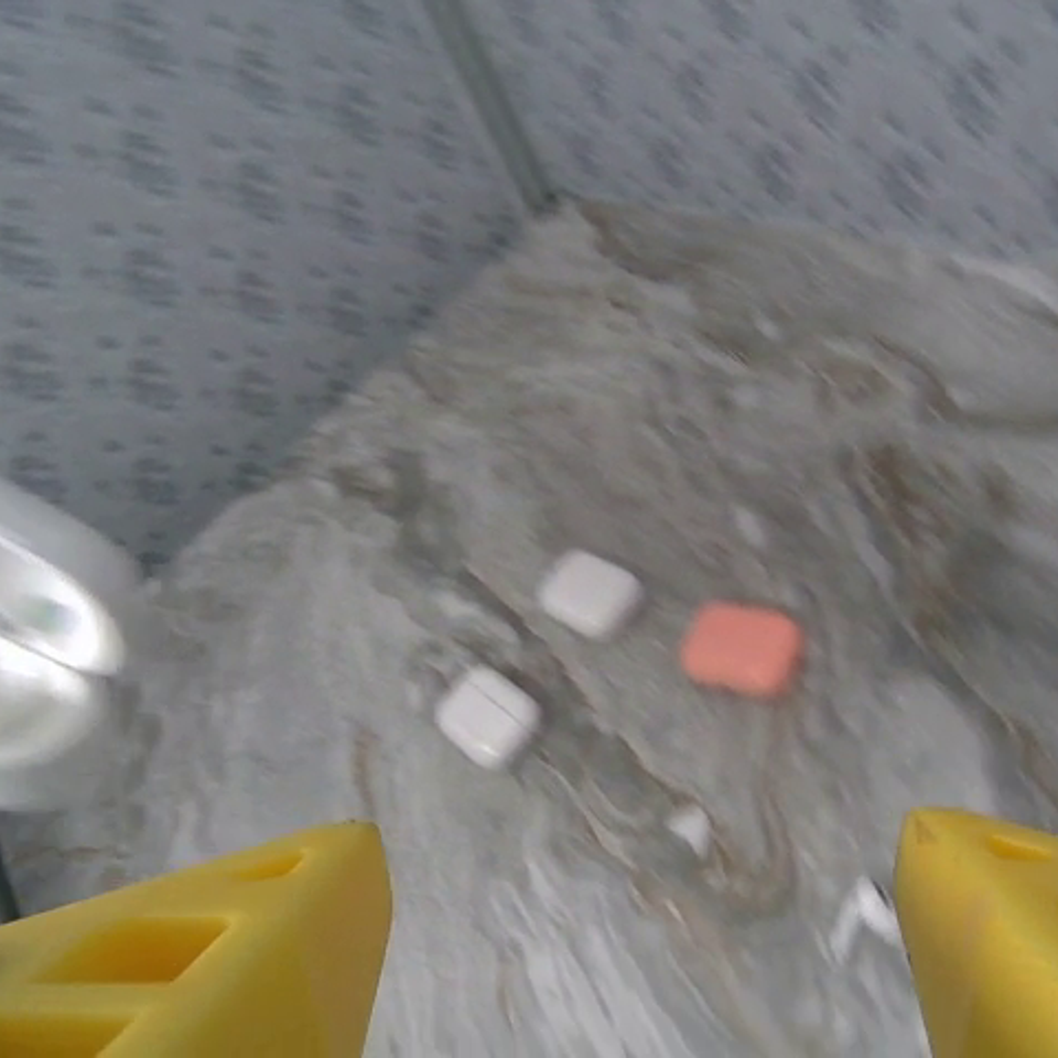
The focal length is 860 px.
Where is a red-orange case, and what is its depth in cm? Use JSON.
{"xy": [739, 651], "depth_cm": 42.9}
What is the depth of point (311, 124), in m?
0.74
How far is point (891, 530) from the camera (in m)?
0.46
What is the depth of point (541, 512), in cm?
57.9
